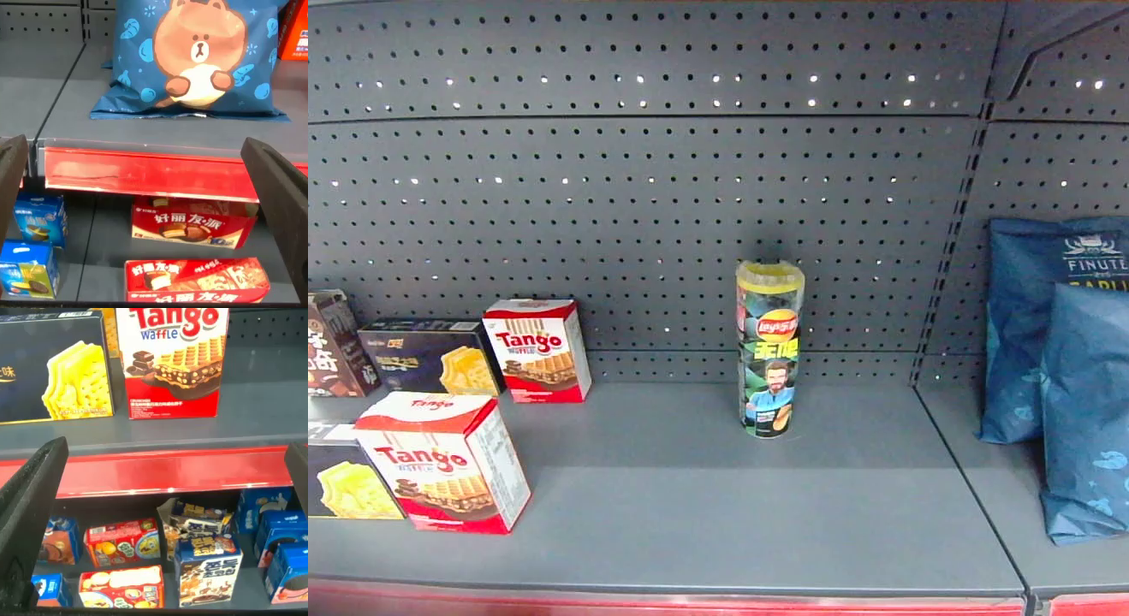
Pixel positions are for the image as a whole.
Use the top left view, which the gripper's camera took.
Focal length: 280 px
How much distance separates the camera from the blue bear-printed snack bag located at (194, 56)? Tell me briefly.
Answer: 22.3 cm or so.
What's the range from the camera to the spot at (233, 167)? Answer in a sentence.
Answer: I'd say 24.1 cm.
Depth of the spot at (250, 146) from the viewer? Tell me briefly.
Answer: Approximately 12.3 cm.
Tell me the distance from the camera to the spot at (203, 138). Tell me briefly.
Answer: 24.7 cm.
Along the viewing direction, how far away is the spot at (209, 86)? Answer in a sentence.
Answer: Its depth is about 23.3 cm.
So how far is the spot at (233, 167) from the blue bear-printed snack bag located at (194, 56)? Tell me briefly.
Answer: About 9.5 cm.
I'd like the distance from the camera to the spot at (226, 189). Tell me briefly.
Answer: 25.0 cm.
